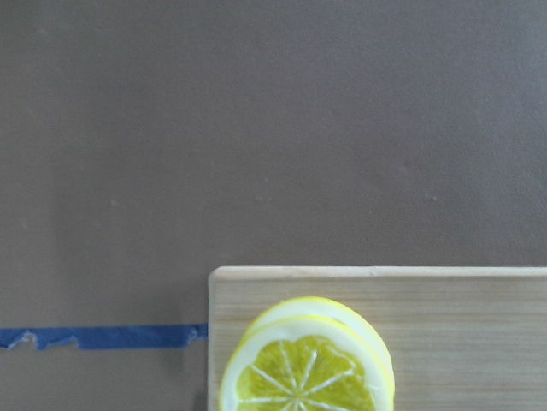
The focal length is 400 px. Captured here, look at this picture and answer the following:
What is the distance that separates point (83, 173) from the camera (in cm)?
18.1

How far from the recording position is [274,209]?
17.6cm

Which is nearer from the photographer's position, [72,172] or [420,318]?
[420,318]

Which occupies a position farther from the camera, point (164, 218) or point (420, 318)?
point (164, 218)

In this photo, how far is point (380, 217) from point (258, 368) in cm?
8.1

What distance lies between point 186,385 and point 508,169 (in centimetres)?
16.9

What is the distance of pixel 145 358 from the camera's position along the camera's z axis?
17.5cm

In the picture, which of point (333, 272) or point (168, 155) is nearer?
point (333, 272)

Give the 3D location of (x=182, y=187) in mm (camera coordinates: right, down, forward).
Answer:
(-42, -7, 178)

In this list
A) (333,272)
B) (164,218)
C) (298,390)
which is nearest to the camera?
(298,390)

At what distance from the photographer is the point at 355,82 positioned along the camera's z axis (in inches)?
6.95

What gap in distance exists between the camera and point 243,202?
0.18 metres

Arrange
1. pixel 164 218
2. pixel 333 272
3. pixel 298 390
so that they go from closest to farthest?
pixel 298 390
pixel 333 272
pixel 164 218

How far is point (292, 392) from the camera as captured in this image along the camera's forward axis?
0.14m

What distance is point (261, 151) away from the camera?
177 millimetres

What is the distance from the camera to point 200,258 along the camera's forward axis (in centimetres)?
17.6

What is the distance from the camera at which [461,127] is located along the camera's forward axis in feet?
0.57

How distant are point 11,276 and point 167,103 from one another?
10.7cm

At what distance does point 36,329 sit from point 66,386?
0.03 metres

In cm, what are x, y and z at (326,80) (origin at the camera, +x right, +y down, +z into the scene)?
(2.3, -5.6, 17.7)

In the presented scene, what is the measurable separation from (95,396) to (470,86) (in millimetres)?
216

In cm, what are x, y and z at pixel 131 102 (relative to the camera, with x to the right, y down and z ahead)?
(-6.6, -4.7, 18.2)

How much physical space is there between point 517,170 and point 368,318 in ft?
0.30
